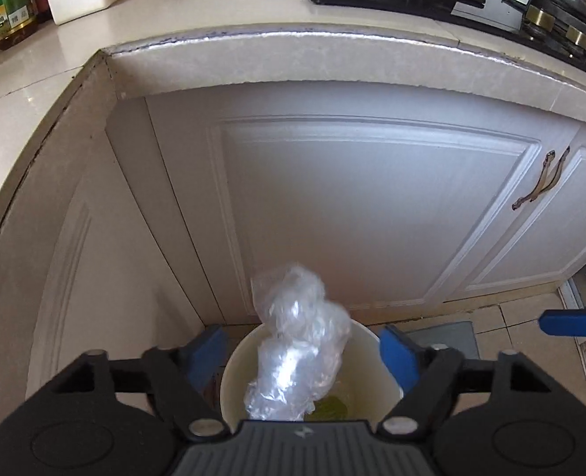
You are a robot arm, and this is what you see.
Which one's nearer, the counter seen at [351, 57] or the spot at [450, 228]?

The counter seen at [351, 57] is the nearer one.

distance camera the spot at [211, 268]

0.593m, roughly.

As seen in the photo, which lies farther from the camera: the spot at [525, 364] or the spot at [239, 315]?

I think the spot at [239, 315].

please estimate depth for the spot at [393, 150]

I'd say 0.382m.

At what distance from the camera does the spot at [351, 277] appear?

0.660m.

